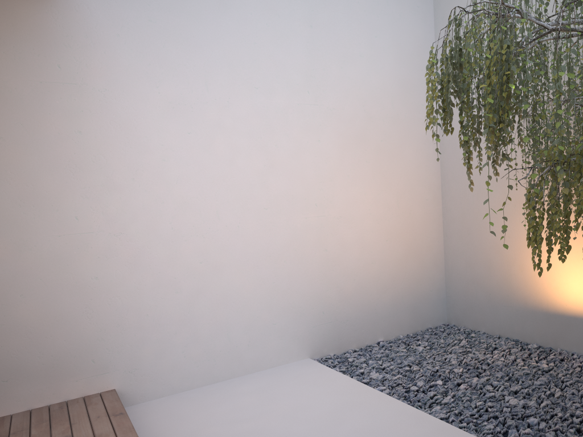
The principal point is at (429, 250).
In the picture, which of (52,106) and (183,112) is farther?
(183,112)

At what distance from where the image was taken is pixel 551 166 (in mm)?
2006

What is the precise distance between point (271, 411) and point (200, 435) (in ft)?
1.31

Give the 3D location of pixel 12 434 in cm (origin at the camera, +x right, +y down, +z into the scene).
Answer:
(-208, 93, 243)

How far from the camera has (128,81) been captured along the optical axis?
2983mm

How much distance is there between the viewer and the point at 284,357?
371cm

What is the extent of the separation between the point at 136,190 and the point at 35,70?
0.81 metres

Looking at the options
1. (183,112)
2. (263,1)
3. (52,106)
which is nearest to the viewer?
(52,106)

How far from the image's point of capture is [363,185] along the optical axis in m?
4.09

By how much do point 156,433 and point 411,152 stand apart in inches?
114

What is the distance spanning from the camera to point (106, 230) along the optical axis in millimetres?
2947

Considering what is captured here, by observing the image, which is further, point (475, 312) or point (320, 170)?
point (475, 312)

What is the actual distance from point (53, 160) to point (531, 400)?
315 centimetres

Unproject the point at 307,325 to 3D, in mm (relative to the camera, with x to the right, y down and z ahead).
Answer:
(-935, 593, 3820)

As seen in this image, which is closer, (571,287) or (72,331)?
(72,331)

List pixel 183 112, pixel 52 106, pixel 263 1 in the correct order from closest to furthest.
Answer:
pixel 52 106
pixel 183 112
pixel 263 1

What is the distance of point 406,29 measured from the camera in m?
4.30

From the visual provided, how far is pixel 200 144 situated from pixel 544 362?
2864 millimetres

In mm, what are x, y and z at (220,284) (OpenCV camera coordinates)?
(-1453, 236, 3383)

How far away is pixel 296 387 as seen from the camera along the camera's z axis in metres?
3.21

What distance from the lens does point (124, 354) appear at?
304 cm

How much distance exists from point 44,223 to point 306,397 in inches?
72.4

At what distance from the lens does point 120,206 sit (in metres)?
2.99
